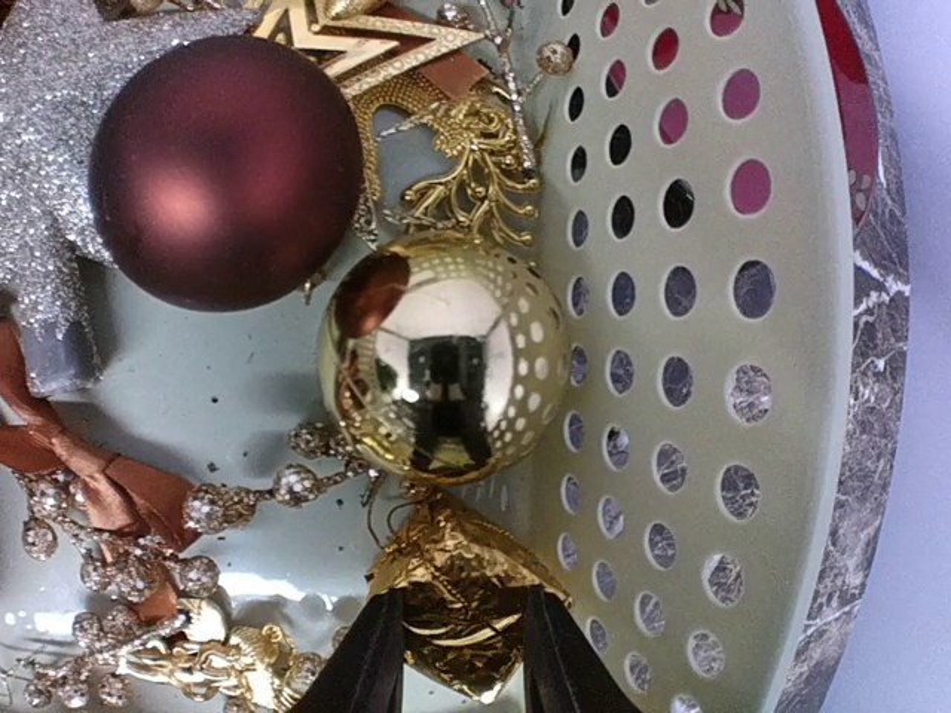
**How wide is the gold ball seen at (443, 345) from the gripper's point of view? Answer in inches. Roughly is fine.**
2 inches

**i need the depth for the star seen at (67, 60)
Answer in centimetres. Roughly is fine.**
7 centimetres

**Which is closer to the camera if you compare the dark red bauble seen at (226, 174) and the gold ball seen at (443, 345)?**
The dark red bauble

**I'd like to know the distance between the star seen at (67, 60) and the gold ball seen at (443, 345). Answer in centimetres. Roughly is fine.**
10 centimetres

